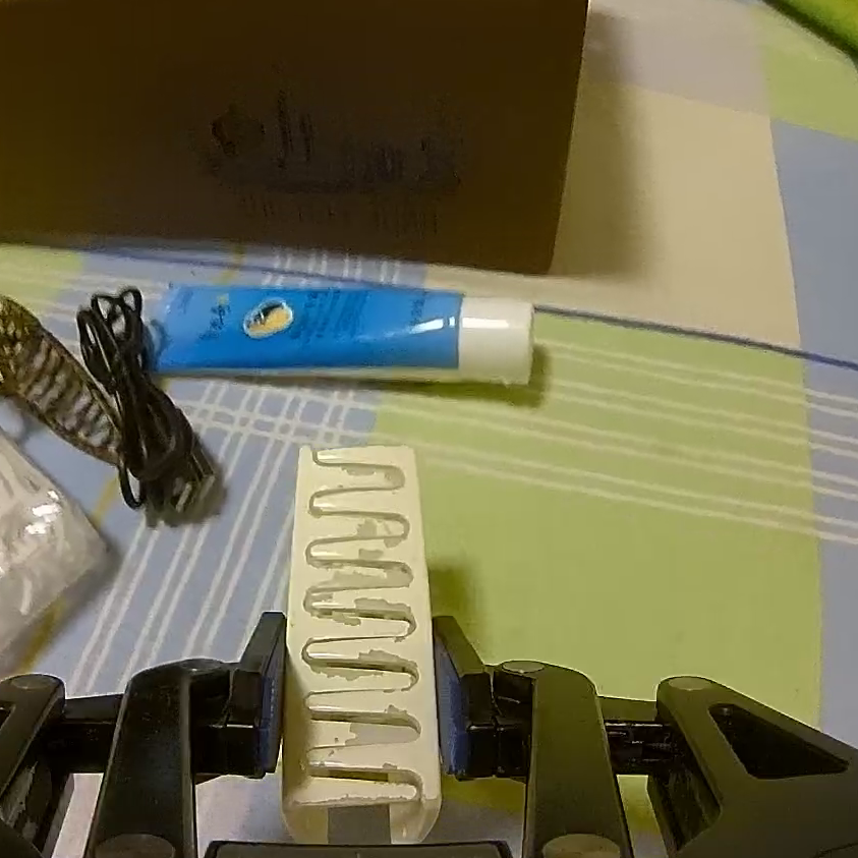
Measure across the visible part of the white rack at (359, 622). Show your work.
Physical size: about 2.5 cm
Edge pixels: (287, 644), (432, 644)
Apparent size = 432 - 287 = 145 px
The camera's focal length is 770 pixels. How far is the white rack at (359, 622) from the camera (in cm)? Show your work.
Distance = focal length * physical size / apparent size = 770 * 2.5 / 145 = 13.3 cm
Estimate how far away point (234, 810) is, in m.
0.174
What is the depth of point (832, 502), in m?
0.215
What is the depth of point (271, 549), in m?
0.222
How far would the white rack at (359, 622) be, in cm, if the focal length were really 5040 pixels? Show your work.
Distance = focal length * physical size / apparent size = 5040 * 2.5 / 145 = 86.9 cm
